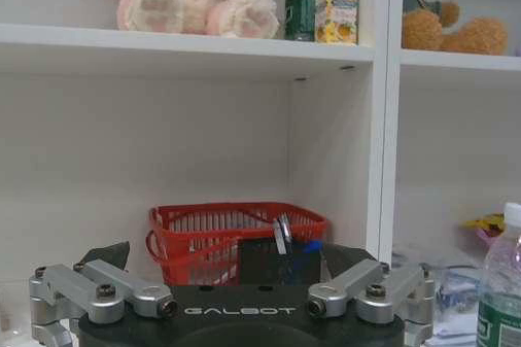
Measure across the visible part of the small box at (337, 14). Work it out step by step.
True size: about 5.1 cm
Edges: (316, 14), (357, 15)
Apparent size = sqrt((357 - 316)^2 + (15 - 14)^2) = 41 px
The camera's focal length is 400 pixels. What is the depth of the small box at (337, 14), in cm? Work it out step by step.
Depth = focal length * true size / apparent size = 400 * 5.1 / 41 = 49.8 cm
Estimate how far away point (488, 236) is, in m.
0.742
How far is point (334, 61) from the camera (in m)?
0.485
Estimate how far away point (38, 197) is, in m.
0.634
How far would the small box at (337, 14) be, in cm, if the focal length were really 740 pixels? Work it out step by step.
Depth = focal length * true size / apparent size = 740 * 5.1 / 41 = 92.0 cm
